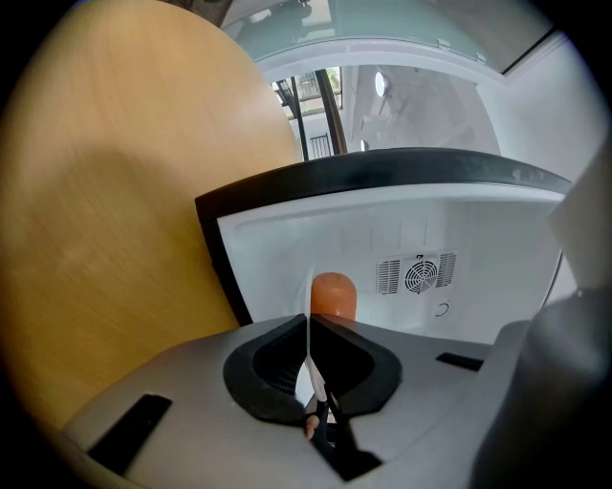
**Question:** how much behind the spot at <396, 337> is the spot at <372, 305>
In centimetres, please. Tell me briefly.
**Answer:** Roughly 26.0 cm.

**Question:** Need the farther of the spot at <290, 174> and the spot at <414, 214> from the camera. Tell me briefly.
**Answer:** The spot at <414, 214>, it's more distant.

**Question:** Please verify whether the lens is less than 19 cm from the spot at <309, 173>. Yes or no?
**Answer:** Yes.

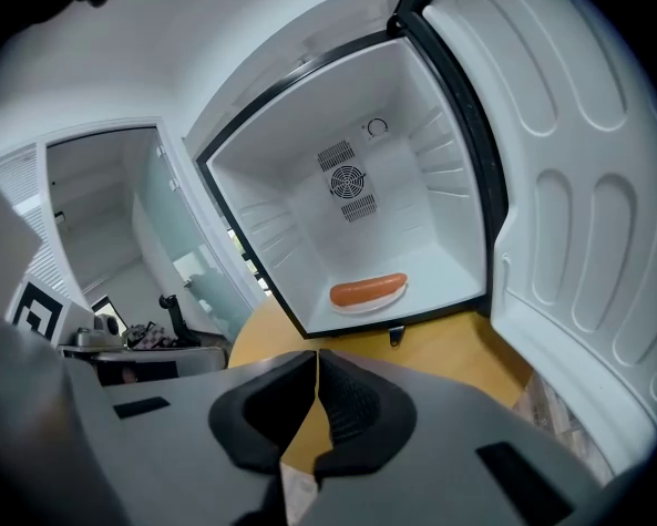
**Question:** how much behind the spot at <451, 184> is the spot at <407, 266>
In centimetres, please. Tell me briefly.
**Answer:** Roughly 17.3 cm.

**Question:** Need the farther of the spot at <370, 193> and the spot at <358, 253> from the camera. Tell me briefly.
**Answer:** The spot at <358, 253>, it's more distant.

**Question:** Please verify whether the lens is less than 30 cm from the spot at <304, 181>. Yes or no?
**Answer:** No.

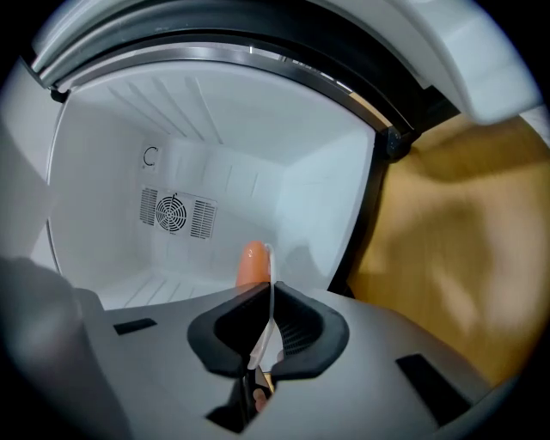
**Question:** how much behind the spot at <364, 262> is the spot at <211, 226>
In centimetres, please. Tell me briefly.
**Answer:** Roughly 16.0 cm.

**Question:** Need the farther of the spot at <340, 137> and the spot at <161, 270> from the camera. Tell me briefly.
**Answer:** The spot at <161, 270>, it's more distant.

**Question:** Please verify whether the lens is less than 20 cm from the spot at <259, 237>. Yes or no?
**Answer:** No.

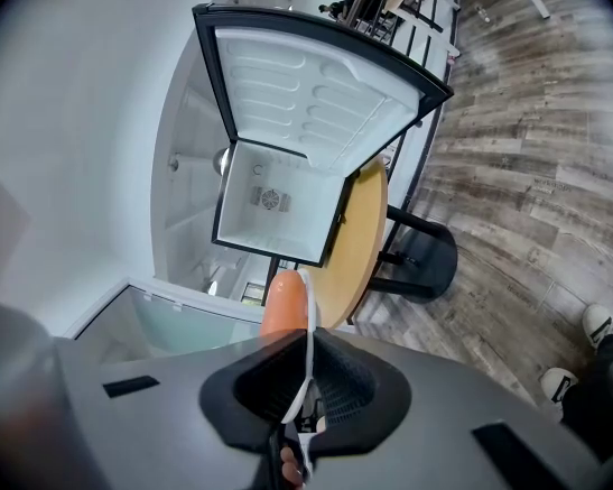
**Question:** how much behind the spot at <351, 347> is the spot at <434, 333>
In centimetres, please. Tell me briefly.
**Answer:** Roughly 68.6 cm.

**Question:** Need the farther of the spot at <209, 162> and the spot at <177, 188> from the camera. Tell me briefly.
**Answer:** The spot at <209, 162>, it's more distant.

**Question:** Please verify whether the lens is less than 300 cm from the spot at <184, 315>. Yes or no?
**Answer:** Yes.

